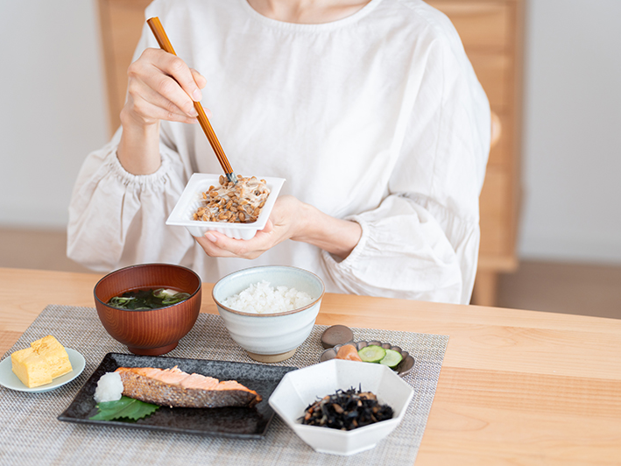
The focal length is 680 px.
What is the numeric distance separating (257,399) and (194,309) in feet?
0.70

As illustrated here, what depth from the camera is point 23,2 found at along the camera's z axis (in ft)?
11.0

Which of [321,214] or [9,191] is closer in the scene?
[321,214]

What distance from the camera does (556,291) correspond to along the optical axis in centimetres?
304

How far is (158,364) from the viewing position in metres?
1.02

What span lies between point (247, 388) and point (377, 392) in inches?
7.2

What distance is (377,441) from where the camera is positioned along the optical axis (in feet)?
2.78

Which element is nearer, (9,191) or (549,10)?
(549,10)

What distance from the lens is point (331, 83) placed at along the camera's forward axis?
4.81 ft

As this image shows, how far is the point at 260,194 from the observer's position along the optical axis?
1.16 m

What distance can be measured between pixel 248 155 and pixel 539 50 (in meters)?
1.91

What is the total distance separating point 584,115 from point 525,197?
0.45 meters

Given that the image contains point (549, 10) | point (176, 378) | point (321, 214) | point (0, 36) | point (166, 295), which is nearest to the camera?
point (176, 378)

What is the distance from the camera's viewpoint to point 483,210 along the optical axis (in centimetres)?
271

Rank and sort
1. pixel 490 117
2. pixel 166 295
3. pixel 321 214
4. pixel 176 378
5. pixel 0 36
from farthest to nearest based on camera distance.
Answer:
pixel 0 36
pixel 490 117
pixel 321 214
pixel 166 295
pixel 176 378

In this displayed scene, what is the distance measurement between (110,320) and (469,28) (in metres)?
1.84

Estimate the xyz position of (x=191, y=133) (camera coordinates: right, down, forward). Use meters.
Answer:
(-0.27, -0.23, 1.55)

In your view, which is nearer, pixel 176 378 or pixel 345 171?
pixel 176 378

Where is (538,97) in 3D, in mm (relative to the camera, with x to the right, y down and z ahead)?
(1007, -599, 2972)

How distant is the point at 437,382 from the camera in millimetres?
999

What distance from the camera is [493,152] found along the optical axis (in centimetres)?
261

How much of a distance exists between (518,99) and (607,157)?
0.69 meters

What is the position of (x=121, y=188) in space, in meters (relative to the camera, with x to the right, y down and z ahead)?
(-0.39, -0.09, 1.42)
